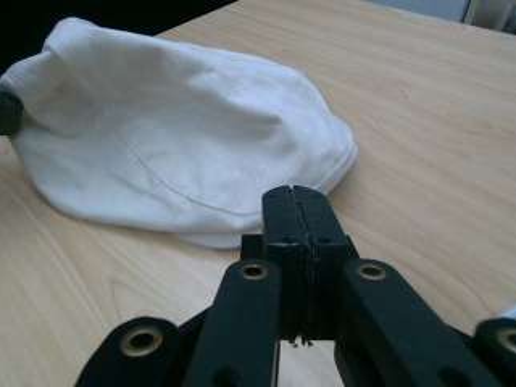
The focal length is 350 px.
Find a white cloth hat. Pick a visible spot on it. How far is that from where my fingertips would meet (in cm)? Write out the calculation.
Where the fingertips would meet: pixel (290, 213), depth ≈ 11.2 cm
White cloth hat: pixel (171, 128), depth ≈ 22.4 cm
Forward = object depth − fingertip depth = 22.4 − 11.2 = 11.2 cm
Right of the fingertips ≈ -6.7 cm
Down from the fingertips ≈ -4.8 cm
Total distance = √(forward² + right² + down²) = √(11.2² + (-6.7)² + (-4.8)²) = 13.9 cm
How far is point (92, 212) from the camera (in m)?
0.232
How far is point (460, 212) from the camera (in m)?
0.224
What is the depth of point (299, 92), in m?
0.237
